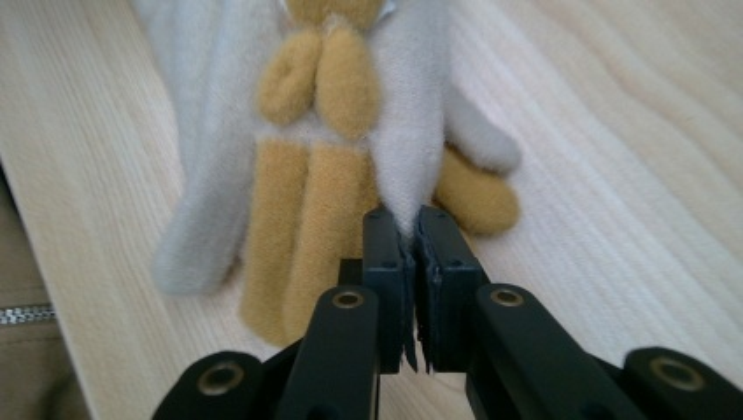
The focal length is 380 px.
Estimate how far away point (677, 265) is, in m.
0.13
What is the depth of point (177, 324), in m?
0.14
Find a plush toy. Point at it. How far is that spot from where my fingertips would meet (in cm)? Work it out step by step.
Where the fingertips would meet: at (401, 232), depth: about 11.2 cm
Plush toy: at (316, 98), depth: about 11.2 cm
Ahead = object depth - fingertip depth = 11.2 - 11.2 = 0.0 cm
Right of the fingertips: about -2.5 cm
Down from the fingertips: about -3.9 cm
Distance = sqrt(ahead^2 + right^2 + down^2) = sqrt(0.0^2 + (-2.5)^2 + (-3.9)^2) = 4.6 cm
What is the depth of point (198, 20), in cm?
11.7
